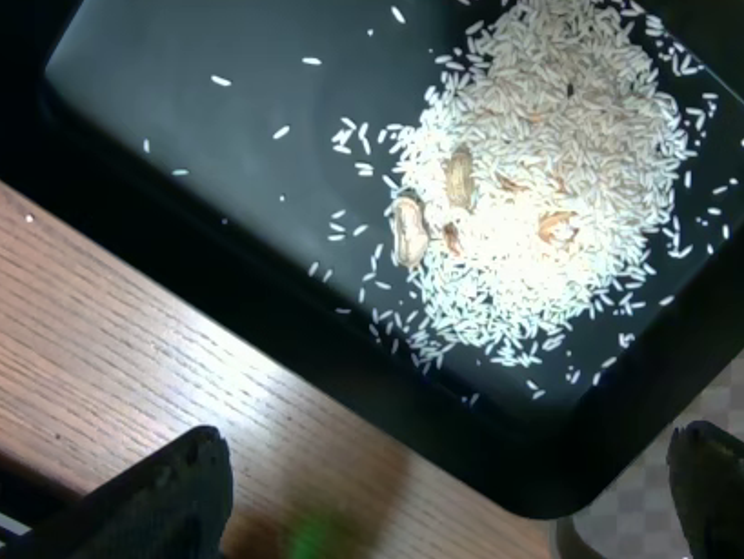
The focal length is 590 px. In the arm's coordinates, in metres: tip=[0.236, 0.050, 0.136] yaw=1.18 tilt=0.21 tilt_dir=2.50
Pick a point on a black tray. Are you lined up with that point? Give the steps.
Black tray: at (68, 71)
Where the gripper would land: (426, 240)
Error right in the image: about -0.132 m
Error up in the image: about 0.063 m
Image right, in the arm's axes = (cos(yaw), sin(yaw)) = (cos(1.18), sin(1.18)) = (0.381, 0.925)
Image up, in the arm's axes = (-sin(yaw), cos(yaw)) = (-0.925, 0.381)
Move = error right * image right + error up * image up = -0.132 * (0.381, 0.925) + 0.063 * (-0.925, 0.381) = (-0.109, -0.098) m
Goal = tip + move = (0.236, 0.050) + (-0.109, -0.098) = (0.127, -0.048) m
Length of the move = sqrt((-0.109)^2 + (-0.098)^2) = 0.147 m
Lined up (within 0.02 m)? 0.147 >= 0.02, so no
